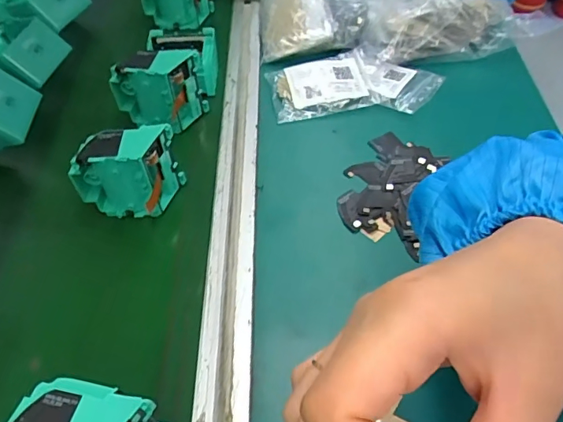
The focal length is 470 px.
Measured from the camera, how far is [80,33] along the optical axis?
0.640 meters

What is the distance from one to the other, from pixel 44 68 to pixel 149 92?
152 mm

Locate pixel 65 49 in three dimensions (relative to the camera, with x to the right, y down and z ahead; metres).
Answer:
(-0.243, -0.182, 0.538)

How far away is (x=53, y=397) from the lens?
0.258 meters

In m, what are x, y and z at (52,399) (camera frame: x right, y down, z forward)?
(-0.124, 0.102, 0.258)

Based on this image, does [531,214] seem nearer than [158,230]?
Yes

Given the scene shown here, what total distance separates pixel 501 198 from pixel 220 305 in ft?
0.733

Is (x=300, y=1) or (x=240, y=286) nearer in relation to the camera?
(x=240, y=286)

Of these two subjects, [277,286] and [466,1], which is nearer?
[277,286]

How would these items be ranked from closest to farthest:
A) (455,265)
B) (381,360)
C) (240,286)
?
(381,360), (455,265), (240,286)

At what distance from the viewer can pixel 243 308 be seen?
0.363m

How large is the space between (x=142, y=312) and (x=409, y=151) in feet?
0.920

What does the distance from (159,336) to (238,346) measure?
69 millimetres

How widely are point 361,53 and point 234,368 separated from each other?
0.362 meters

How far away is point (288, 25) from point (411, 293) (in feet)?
1.506

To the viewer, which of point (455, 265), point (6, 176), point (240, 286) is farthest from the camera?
point (6, 176)

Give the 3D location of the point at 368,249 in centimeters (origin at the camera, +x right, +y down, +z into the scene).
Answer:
(7.3, 3.2, 39.4)

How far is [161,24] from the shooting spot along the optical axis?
0.600m

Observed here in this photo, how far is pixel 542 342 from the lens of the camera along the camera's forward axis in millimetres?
139

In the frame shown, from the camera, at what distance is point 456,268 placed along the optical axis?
148mm

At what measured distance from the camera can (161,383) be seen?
34.1 cm

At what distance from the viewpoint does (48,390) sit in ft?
0.857

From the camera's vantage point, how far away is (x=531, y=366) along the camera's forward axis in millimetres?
135
